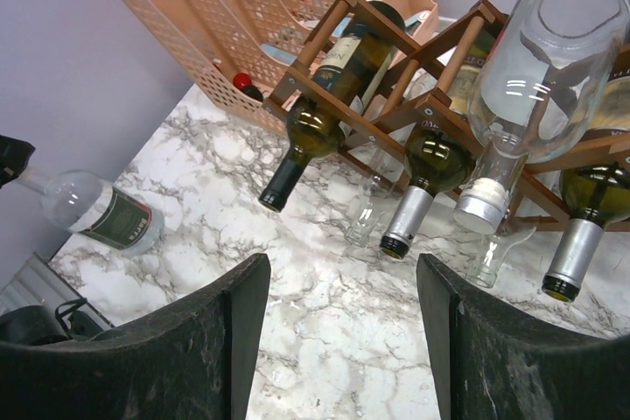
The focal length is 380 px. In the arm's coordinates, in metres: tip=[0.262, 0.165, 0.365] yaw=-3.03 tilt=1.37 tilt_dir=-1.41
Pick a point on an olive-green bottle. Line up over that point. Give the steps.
Olive-green bottle: at (349, 73)
Going straight down, the gripper lands at: (433, 363)
Offset right in the picture: about -0.048 m
Offset up in the picture: about 0.297 m
Picture right, in the arm's axes = (cos(yaw), sin(yaw)) = (cos(-3.03), sin(-3.03)) = (-0.994, -0.111)
Picture up, in the arm's axes = (-sin(yaw), cos(yaw)) = (0.111, -0.994)
Move = offset right * picture right + offset up * picture up = -0.048 * (-0.994, -0.111) + 0.297 * (0.111, -0.994) = (0.081, -0.290) m
Goal = tip + move = (0.262, 0.165) + (0.081, -0.290) = (0.343, -0.125) m
Length of the move = sqrt(0.081^2 + (-0.290)^2) = 0.301 m
Lined up before moving (within 0.02 m)? 0.301 >= 0.02, so no
